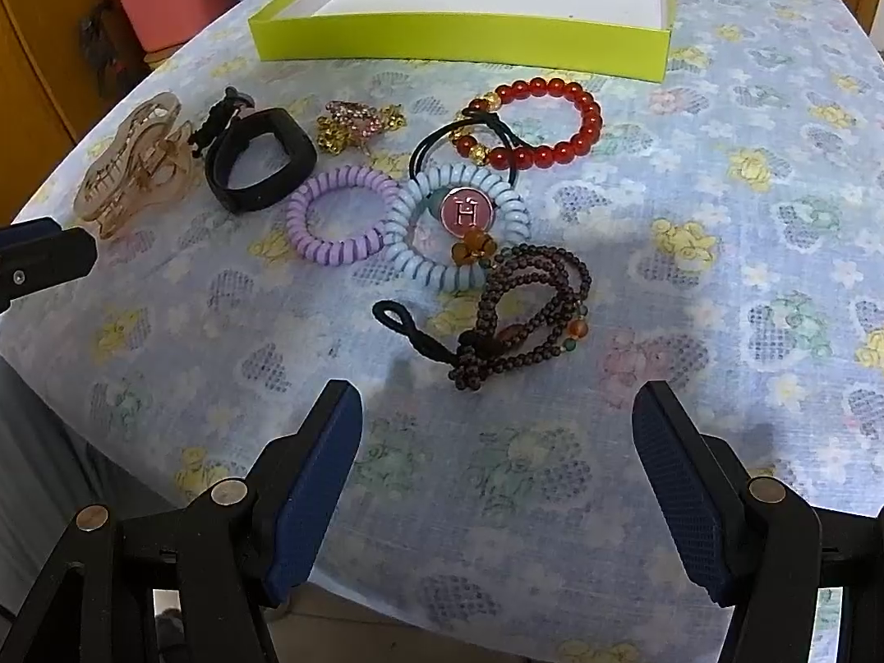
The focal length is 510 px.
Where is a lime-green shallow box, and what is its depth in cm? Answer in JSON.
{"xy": [549, 5], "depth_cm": 32.8}
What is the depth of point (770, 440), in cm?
13.5
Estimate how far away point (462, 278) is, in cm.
17.8
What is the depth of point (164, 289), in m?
0.190
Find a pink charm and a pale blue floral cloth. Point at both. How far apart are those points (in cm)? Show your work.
Pink charm: at (467, 209), depth ≈ 19.2 cm
Pale blue floral cloth: at (764, 217), depth ≈ 19.4 cm
Gap in the image plane ≈ 12.6 cm
Depth gap = 19.4 - 19.2 = 0.2 cm
Total distance = sqrt(gap in the image plane^2 + depth gap^2) = sqrt(12.6^2 + 0.2^2) = 12.6 cm
